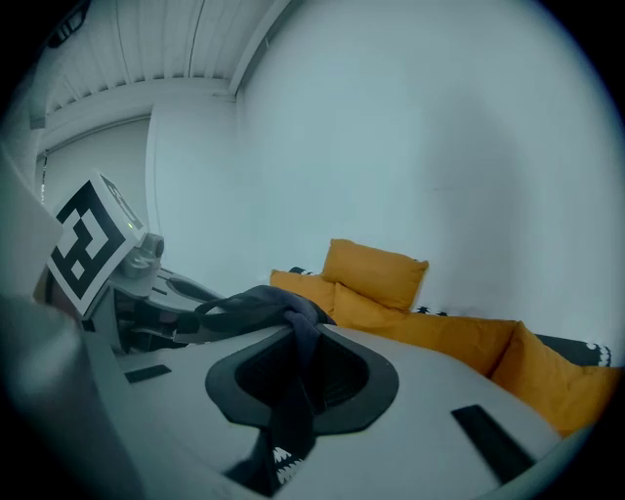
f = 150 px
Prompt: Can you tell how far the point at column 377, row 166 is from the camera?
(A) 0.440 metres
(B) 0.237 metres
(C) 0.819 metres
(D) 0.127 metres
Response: (A) 0.440 metres

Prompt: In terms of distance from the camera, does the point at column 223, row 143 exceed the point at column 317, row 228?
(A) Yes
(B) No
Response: (A) Yes

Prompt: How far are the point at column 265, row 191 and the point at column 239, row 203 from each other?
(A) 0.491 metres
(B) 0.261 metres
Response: (A) 0.491 metres

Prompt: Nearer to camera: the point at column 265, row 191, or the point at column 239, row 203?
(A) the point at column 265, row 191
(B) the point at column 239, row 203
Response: (A) the point at column 265, row 191

